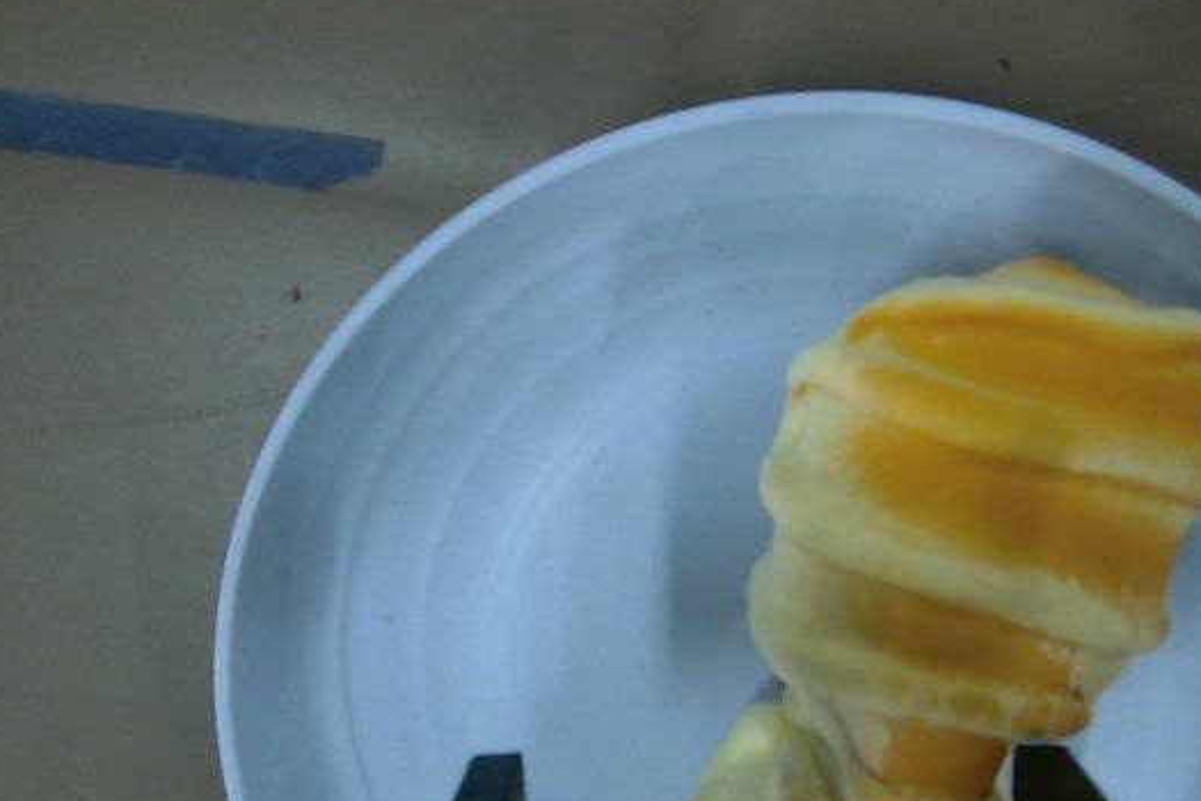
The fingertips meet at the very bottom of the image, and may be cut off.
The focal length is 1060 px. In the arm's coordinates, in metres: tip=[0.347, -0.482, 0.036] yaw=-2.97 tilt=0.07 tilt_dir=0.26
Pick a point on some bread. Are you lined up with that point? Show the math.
Bread: pixel (982, 550)
Spot straight below the gripper: (764, 792)
Offset right in the image ≈ 0.029 m
Offset up in the image ≈ 0.041 m
Image right, in the arm's axes = (cos(yaw), sin(yaw)) = (cos(-2.97), sin(-2.97)) = (-0.985, -0.171)
Image up, in the arm's axes = (-sin(yaw), cos(yaw)) = (0.171, -0.985)
Move = offset right * image right + offset up * image up = 0.029 * (-0.985, -0.171) + 0.041 * (0.171, -0.985) = (-0.022, -0.045) m
New position = tip + move = (0.347, -0.482) + (-0.022, -0.045) = (0.325, -0.527) m
Distance to move = sqrt((-0.022)^2 + (-0.045)^2) = 0.050 m
Lined up (within 0.02 m)? 0.050 >= 0.02, so no
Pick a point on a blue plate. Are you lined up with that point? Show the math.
Blue plate: pixel (520, 550)
Spot straight below the gripper: (764, 792)
Offset right in the image ≈ -0.044 m
Offset up in the image ≈ 0.029 m
Image right, in the arm's axes = (cos(yaw), sin(yaw)) = (cos(-2.97), sin(-2.97)) = (-0.985, -0.171)
Image up, in the arm's axes = (-sin(yaw), cos(yaw)) = (0.171, -0.985)
Move = offset right * image right + offset up * image up = -0.044 * (-0.985, -0.171) + 0.029 * (0.171, -0.985) = (0.048, -0.021) m
New position = tip + move = (0.347, -0.482) + (0.048, -0.021) = (0.395, -0.503) m
Distance to move = sqrt(0.048^2 + (-0.021)^2) = 0.052 m
Lined up (within 0.02 m)? 0.052 >= 0.02, so no
